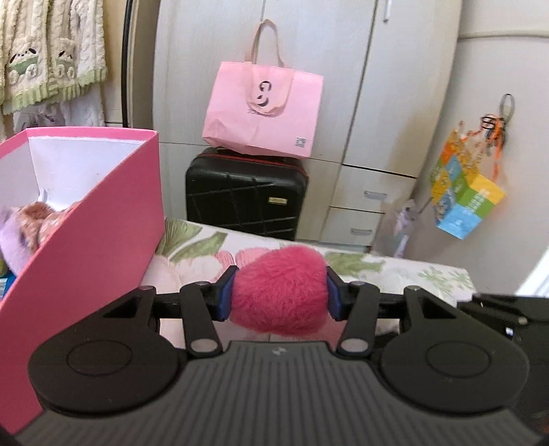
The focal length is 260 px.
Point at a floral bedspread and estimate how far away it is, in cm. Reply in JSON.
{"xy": [191, 251], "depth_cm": 24.3}
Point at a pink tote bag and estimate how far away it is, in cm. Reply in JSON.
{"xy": [261, 109], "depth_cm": 68.8}
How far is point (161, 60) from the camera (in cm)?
68.9
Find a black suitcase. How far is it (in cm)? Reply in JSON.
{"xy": [235, 191], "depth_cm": 71.2}
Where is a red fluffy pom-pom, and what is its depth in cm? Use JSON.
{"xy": [281, 291], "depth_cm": 12.7}
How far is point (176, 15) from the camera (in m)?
0.60
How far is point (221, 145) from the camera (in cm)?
73.7
